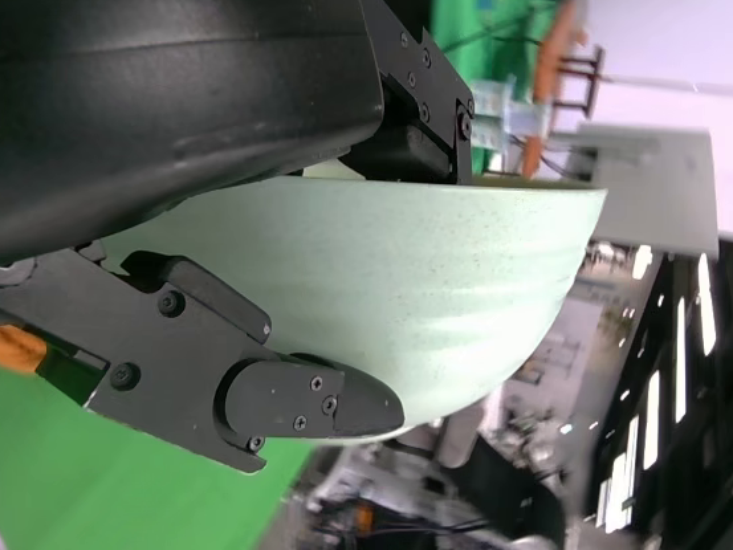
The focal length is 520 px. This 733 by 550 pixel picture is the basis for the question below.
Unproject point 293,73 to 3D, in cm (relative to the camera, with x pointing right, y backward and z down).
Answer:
(-1.1, -7.6, -2.9)

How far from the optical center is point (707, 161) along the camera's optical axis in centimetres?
117.1

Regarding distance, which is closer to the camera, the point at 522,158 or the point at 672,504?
the point at 522,158

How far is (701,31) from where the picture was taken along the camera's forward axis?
134.0cm

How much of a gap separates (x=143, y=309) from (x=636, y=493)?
6381 millimetres

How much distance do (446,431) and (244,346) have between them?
1771 millimetres

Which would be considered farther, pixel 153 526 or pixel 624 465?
pixel 624 465

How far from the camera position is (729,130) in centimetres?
145.4

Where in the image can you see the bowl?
(399, 300)

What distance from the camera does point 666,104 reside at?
4.878 feet

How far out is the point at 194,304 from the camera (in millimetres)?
96

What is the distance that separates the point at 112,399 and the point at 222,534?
1.843 feet

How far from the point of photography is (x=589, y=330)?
5943mm

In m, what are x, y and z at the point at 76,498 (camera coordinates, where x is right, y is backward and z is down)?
(-0.209, -0.382, 0.162)

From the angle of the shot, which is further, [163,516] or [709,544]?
[709,544]

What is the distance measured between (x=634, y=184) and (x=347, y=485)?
2070 millimetres

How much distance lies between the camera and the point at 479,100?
786 millimetres

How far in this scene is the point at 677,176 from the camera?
111.8 centimetres
